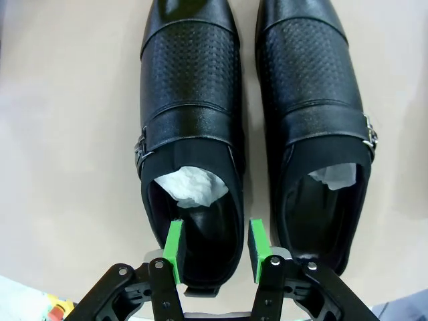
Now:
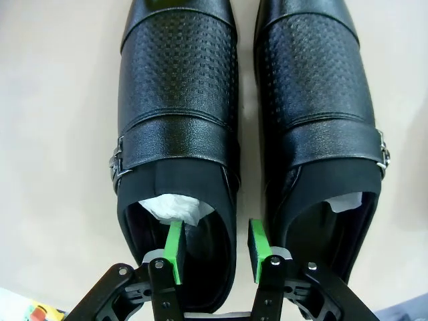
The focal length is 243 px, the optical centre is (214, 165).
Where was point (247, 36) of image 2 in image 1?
[248, 41]
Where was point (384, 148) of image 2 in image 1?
[370, 129]
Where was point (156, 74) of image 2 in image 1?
[172, 74]
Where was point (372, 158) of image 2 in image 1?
[357, 136]
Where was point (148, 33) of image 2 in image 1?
[164, 41]
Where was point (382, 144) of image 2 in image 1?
[369, 126]
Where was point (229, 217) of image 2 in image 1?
[235, 189]
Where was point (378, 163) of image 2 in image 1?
[364, 141]
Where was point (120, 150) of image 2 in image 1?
[144, 137]
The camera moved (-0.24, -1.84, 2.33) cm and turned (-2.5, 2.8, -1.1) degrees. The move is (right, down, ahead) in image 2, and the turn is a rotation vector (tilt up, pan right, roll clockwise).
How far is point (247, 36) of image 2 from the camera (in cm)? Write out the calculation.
Same point in image 1: (248, 41)
Lens distortion: too large to triangulate
Depth ~ 17.3 cm
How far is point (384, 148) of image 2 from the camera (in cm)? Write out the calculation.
Same point in image 1: (370, 129)
Lens distortion: too large to triangulate
Depth ~ 12.1 cm
